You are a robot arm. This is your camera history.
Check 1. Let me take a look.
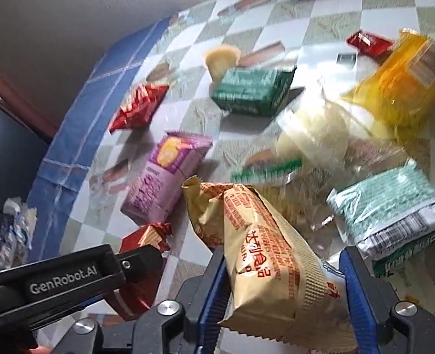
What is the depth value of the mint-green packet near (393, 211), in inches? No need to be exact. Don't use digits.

Five inches.

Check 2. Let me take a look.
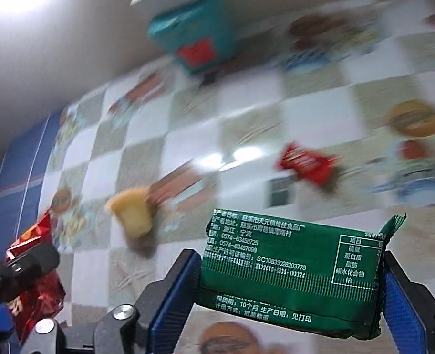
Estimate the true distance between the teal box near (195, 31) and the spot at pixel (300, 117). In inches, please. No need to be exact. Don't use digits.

Six inches.

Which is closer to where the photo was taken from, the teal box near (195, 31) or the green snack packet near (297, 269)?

The green snack packet.

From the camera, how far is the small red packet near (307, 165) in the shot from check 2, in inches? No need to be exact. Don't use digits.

Eight inches.

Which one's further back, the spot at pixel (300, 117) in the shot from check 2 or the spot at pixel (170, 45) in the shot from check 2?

The spot at pixel (170, 45) in the shot from check 2.

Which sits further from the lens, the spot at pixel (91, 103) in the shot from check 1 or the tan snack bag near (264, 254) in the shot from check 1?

The spot at pixel (91, 103) in the shot from check 1.

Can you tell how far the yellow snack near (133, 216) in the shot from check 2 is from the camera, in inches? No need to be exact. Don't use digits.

Ten inches.

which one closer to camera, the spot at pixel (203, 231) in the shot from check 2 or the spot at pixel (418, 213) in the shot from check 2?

The spot at pixel (418, 213) in the shot from check 2.

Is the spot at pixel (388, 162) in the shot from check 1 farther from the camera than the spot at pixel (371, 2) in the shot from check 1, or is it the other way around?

The spot at pixel (371, 2) in the shot from check 1.

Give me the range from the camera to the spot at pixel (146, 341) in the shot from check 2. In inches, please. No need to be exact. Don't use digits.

Three inches.

